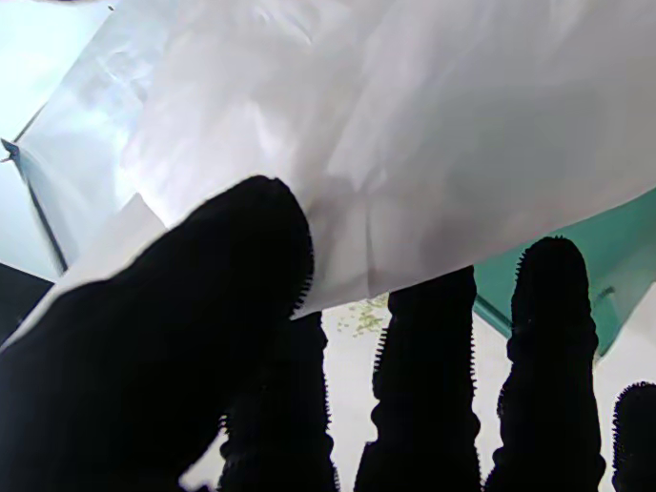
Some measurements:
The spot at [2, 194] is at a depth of 2.805 m.
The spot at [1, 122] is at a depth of 2.577 m.
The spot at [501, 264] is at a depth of 0.255 m.
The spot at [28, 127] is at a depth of 2.641 m.
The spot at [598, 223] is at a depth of 0.249 m.
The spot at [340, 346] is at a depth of 0.710 m.
